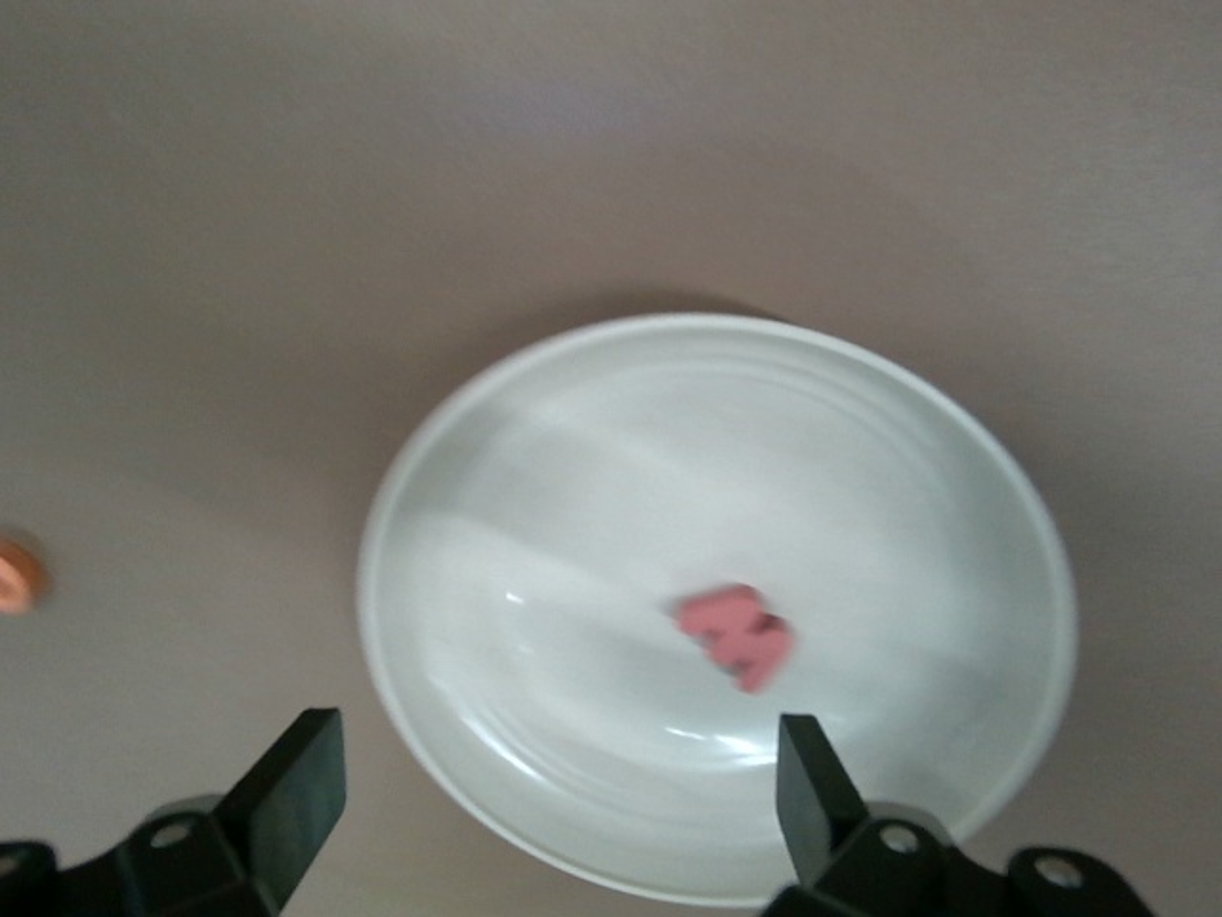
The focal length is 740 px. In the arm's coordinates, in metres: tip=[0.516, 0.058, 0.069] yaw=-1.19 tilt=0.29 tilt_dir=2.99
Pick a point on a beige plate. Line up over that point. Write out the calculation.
Beige plate: pixel (573, 495)
Going straight down, the gripper lands at: (611, 576)
Error right in the image ≈ -0.011 m
Error up in the image ≈ 0.027 m
Image right, in the arm's axes = (cos(yaw), sin(yaw)) = (cos(-1.19), sin(-1.19)) = (0.372, -0.928)
Image up, in the arm's axes = (-sin(yaw), cos(yaw)) = (0.928, 0.372)
Move = error right * image right + error up * image up = -0.011 * (0.372, -0.928) + 0.027 * (0.928, 0.372) = (0.021, 0.020) m
Target = tip + move = (0.516, 0.058) + (0.021, 0.020) = (0.537, 0.078) m
Length of the move = sqrt(0.021^2 + 0.020^2) = 0.029 m
Already lined up (within 0.02 m)? 0.029 >= 0.02, so no
